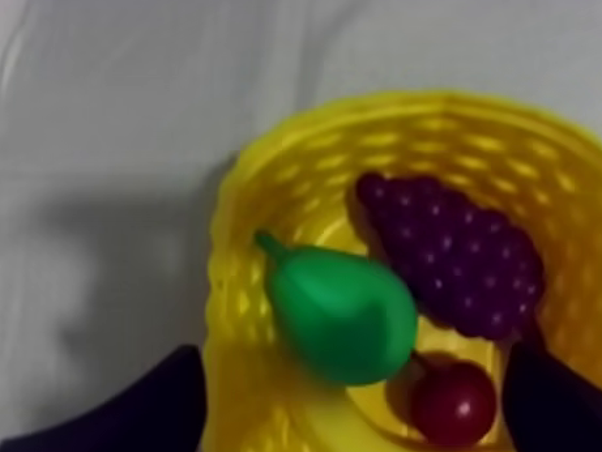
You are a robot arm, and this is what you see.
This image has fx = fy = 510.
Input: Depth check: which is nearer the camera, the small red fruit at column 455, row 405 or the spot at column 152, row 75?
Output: The small red fruit at column 455, row 405.
